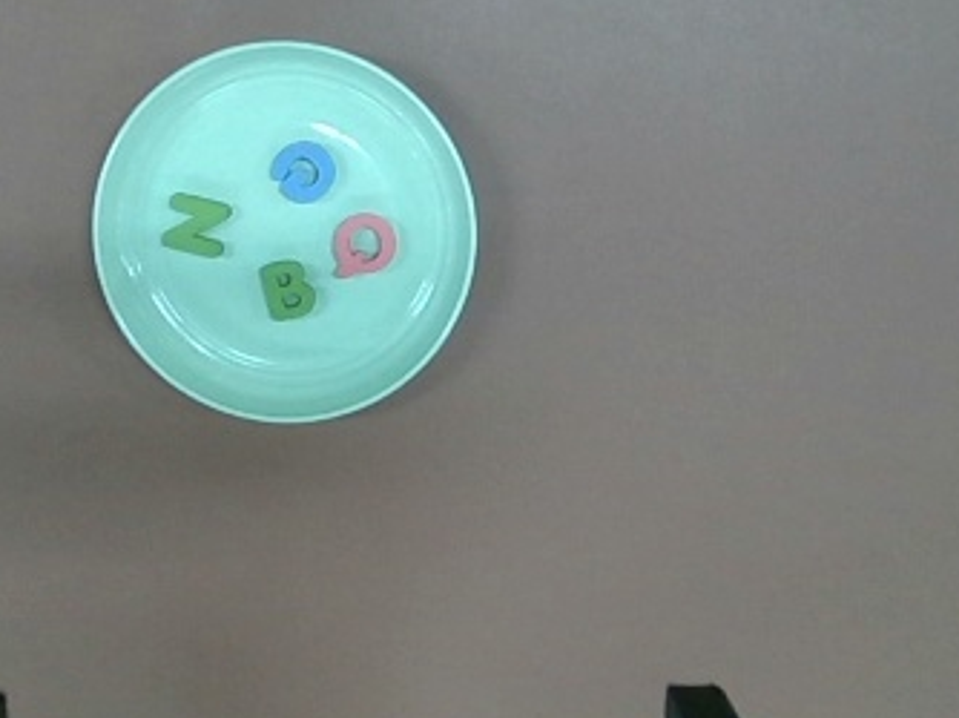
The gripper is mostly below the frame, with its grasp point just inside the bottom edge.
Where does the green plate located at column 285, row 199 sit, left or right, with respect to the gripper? left
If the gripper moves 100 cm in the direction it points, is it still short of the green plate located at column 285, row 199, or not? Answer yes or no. No
